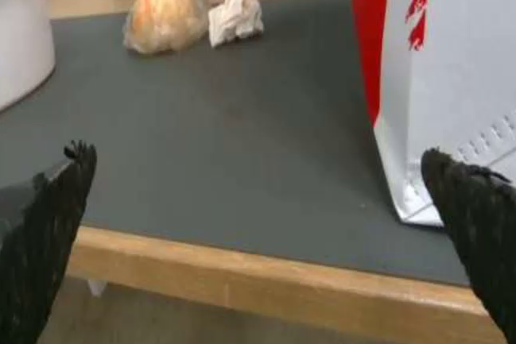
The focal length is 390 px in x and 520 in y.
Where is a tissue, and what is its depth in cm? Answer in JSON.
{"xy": [234, 16], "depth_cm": 41.7}
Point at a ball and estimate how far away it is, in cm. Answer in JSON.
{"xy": [165, 11], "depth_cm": 42.7}
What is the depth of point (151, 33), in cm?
42.9
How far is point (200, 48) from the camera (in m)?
0.43
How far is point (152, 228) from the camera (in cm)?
23.9
